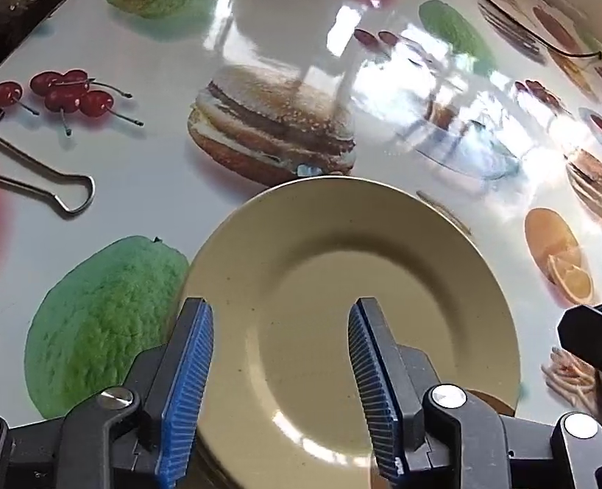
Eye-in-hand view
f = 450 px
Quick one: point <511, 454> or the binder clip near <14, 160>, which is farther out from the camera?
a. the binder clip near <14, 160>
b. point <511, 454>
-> a. the binder clip near <14, 160>
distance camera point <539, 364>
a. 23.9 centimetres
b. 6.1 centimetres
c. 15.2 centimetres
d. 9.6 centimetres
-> a. 23.9 centimetres
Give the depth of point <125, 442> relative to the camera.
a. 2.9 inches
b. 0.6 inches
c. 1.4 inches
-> a. 2.9 inches
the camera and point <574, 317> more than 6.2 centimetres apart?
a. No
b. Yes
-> b. Yes
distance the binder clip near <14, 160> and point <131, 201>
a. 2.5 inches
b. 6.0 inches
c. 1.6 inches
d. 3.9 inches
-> a. 2.5 inches
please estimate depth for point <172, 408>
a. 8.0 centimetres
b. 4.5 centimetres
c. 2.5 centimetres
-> a. 8.0 centimetres
